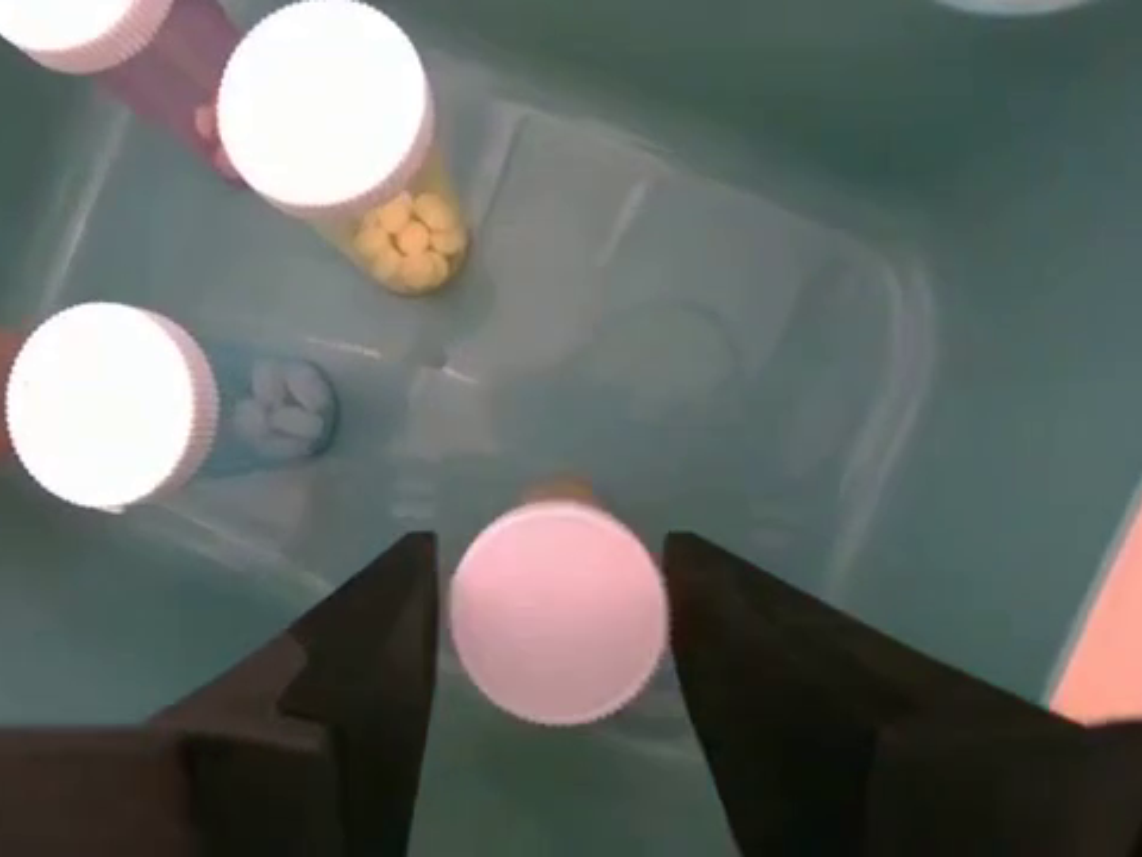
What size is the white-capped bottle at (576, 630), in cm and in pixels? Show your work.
Physical size ≈ 2.7 cm
Endpoints: (479, 533), (639, 693)
Size in pixels = sqrt((639 - 479)^2 + (693 - 533)^2) = 226 px
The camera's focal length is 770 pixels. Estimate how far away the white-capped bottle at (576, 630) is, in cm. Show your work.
Distance = focal length * physical size / size in pixels = 770 * 2.7 / 226 = 9.2 cm
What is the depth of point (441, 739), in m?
0.139
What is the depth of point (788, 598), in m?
0.082
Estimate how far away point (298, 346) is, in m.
0.159
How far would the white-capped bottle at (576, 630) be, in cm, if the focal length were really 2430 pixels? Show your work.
Distance = focal length * physical size / size in pixels = 2430 * 2.7 / 226 = 29.0 cm
